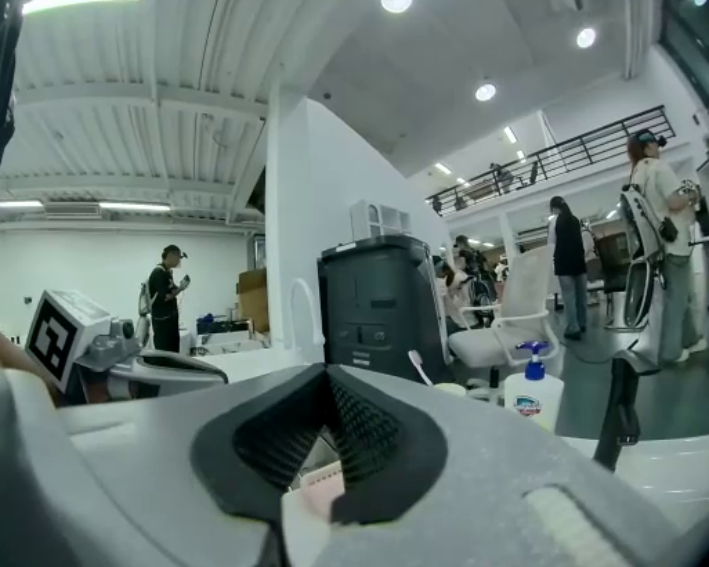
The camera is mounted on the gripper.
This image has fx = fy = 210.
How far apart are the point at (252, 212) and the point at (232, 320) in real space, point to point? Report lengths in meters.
Best guess: 2.242m.
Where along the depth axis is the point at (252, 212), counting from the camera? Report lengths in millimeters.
It's about 3379mm away.
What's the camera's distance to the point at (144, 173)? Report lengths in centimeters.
181.4cm or so.
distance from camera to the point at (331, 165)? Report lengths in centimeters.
Somewhere near 238.3cm.
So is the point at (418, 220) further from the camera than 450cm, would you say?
No.
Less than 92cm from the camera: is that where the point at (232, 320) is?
No.
